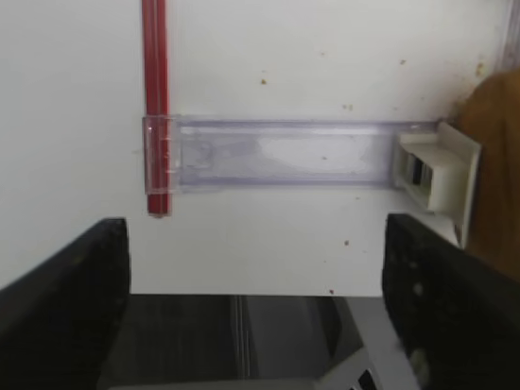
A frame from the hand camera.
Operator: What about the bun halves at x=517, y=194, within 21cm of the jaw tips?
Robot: yes
